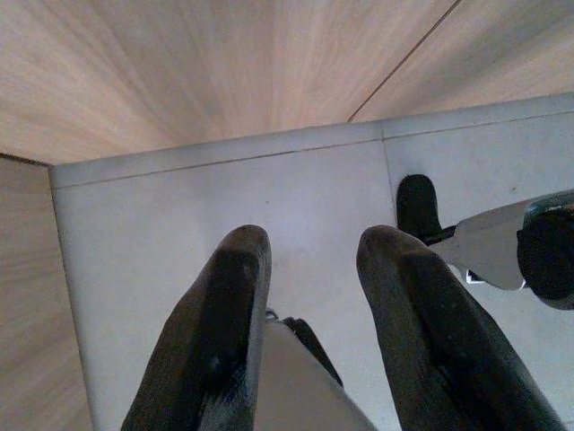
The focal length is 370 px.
**Tell me the distance between the camera and the spot at (x=307, y=147). Answer in meters.**
0.625 m

**Of the two, the spot at (x=342, y=138) and the spot at (x=388, y=109), which one is farther back?**
the spot at (x=342, y=138)

**Is the camera more than 0.5 m away from the spot at (x=403, y=40)? (yes/no)**
no

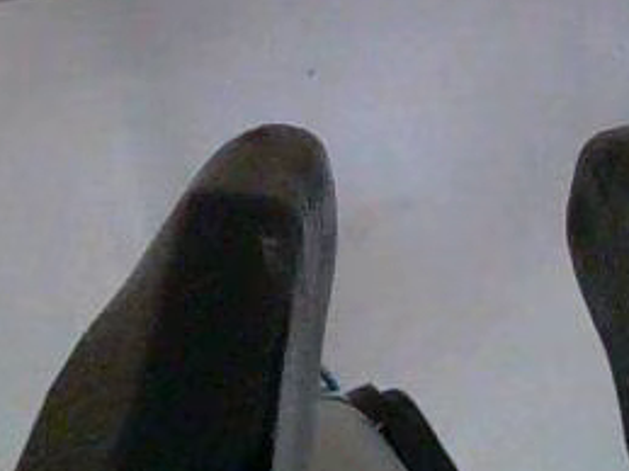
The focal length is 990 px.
**Tell me the distance between the camera and the spot at (x=501, y=71). Answer in meters.**
0.623 m

**Is the camera more than 0.4 m away from the spot at (x=321, y=3)? (yes/no)**
yes

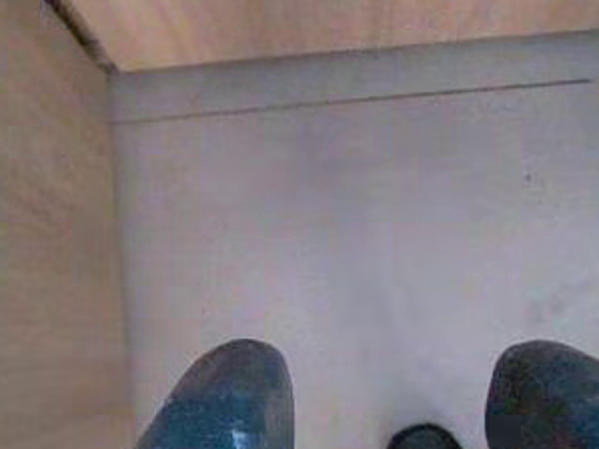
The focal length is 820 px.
**Tell me the distance between the camera and the spot at (x=459, y=441). Answer in meters.**
0.641 m

**Is the camera more than 0.2 m away from the spot at (x=539, y=445)? (yes/no)**
no

